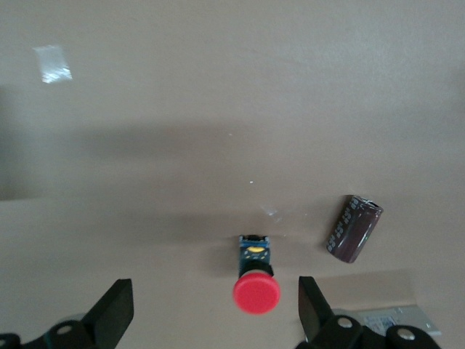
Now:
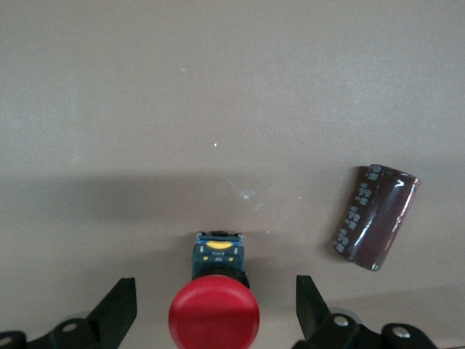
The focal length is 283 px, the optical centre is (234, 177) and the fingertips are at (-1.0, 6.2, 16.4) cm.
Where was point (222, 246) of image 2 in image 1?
[258, 250]
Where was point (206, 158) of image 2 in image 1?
[245, 190]
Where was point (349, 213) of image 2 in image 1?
[337, 225]
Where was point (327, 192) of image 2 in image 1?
[324, 211]
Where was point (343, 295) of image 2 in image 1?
[330, 274]
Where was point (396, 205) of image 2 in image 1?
[365, 226]
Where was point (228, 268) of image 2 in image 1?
[261, 264]
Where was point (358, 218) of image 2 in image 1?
[342, 231]
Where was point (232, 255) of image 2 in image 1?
[263, 255]
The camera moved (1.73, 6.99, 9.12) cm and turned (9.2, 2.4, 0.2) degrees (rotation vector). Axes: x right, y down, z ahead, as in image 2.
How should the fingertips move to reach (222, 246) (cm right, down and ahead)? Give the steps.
Match in image 1: (258, 250)
Lens distortion: small
Without the rotation = (258, 250) rotated by (-9.2, -2.4, -0.2) degrees = (247, 301)
Parallax in y = 301 − 246 = 55 px
Pixels from centre = 301 − 177 = 124 px
Depth = (focal length × move down − pixels from centre × move ahead) / parallax = (283 × 6.99 − 124 × 9.12) / 55 = (1978.17 − 1130.88) / 55 = 847.29 / 55 = 15.4 cm
Right of the camera = (x − centre x) × depth / focal length = (222 − 234) × 15.4 / 283 = -0.7 cm
Down from the camera = (y − centre y) × depth / focal length = (246 − 177) × 15.4 / 283 = 3.8 cm
Offset = (right, down, depth) − fingertips = (-0.7, 3.8, 15.4) − (-1.0, 6.2, 16.4) = (0.3, -2.4, -1.0) cm
Between the fingers? no
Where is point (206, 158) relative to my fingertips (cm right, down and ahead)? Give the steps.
Match in image 1: (245, 190)
Lens distortion: small
Without the rotation = (245, 190) rotated by (-9.2, -2.4, -0.2) degrees = (233, 236)
Parallax in y = 236 − 158 = 78 px
Pixels from centre = 236 − 177 = 59 px
Depth = (focal length × move down − pixels from centre × move ahead) / parallax = (283 × 6.99 − 59 × 9.12) / 78 = (1978.17 − 538.08) / 78 = 1440.09 / 78 = 18.5 cm
Right of the camera = (x − centre x) × depth / focal length = (206 − 234) × 18.5 / 283 = -1.8 cm
Down from the camera = (y − centre y) × depth / focal length = (158 − 177) × 18.5 / 283 = -1.2 cm
Offset = (right, down, depth) − fingertips = (-1.8, -1.2, 18.5) − (-1.0, 6.2, 16.4) = (-0.8, -7.4, 2.1) cm
Between the fingers? no
